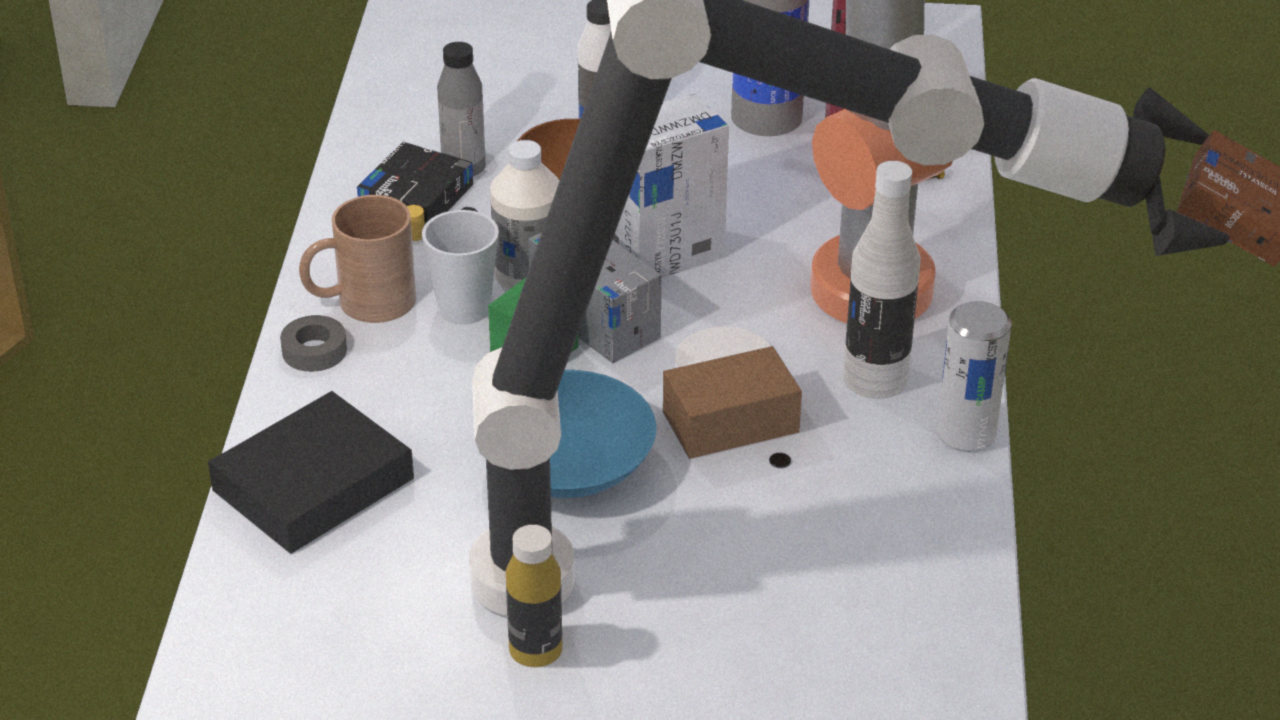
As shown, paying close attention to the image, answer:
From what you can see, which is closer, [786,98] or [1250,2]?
[786,98]

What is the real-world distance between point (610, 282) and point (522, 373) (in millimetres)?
379

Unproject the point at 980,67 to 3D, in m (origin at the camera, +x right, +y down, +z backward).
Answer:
(0.372, -0.320, -2.561)

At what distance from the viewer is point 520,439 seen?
1.797 meters

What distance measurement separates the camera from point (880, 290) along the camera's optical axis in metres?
2.051

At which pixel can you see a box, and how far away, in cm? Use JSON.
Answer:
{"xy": [679, 190], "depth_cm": 221.0}

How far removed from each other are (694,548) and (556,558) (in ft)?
0.424

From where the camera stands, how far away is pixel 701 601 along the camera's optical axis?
193.0 cm

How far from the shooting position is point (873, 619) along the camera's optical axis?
1.915 metres

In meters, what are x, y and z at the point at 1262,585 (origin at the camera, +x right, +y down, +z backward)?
(0.810, 0.294, -3.051)

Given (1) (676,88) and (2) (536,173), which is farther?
(1) (676,88)

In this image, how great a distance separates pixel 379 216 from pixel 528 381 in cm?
49.5

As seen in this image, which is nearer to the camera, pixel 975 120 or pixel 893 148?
pixel 975 120

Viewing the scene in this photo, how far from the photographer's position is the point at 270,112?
389.1cm

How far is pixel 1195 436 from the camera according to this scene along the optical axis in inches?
129.00

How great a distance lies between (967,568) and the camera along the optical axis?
196.2cm

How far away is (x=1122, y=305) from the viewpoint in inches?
137.96

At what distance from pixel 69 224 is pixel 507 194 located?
5.405 ft
